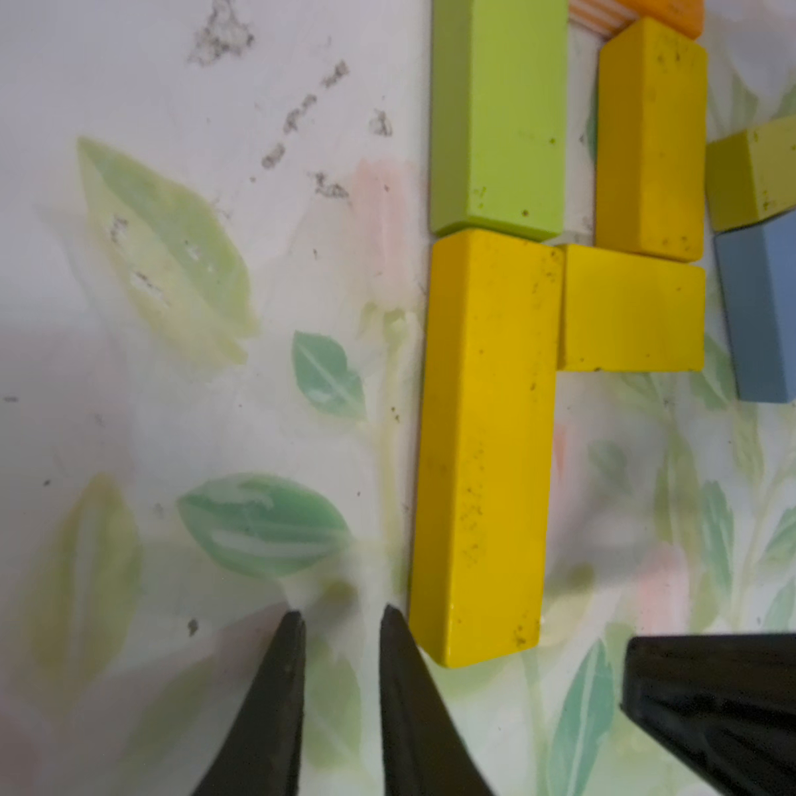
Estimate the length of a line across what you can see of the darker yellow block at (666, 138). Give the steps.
Actual span ≈ 3.3 cm
Opposite edges: (597, 137), (706, 140)
Span in the image = √((706 − 597)² + (140 − 137)²) = 109 px
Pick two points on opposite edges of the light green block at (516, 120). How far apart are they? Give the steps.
Actual span ≈ 3.3 cm
Opposite edges: (430, 119), (566, 121)
Span in the image = √((566 − 430)² + (121 − 119)²) = 136 px
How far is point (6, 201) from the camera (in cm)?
7.4
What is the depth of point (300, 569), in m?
0.10
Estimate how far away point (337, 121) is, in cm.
9.8
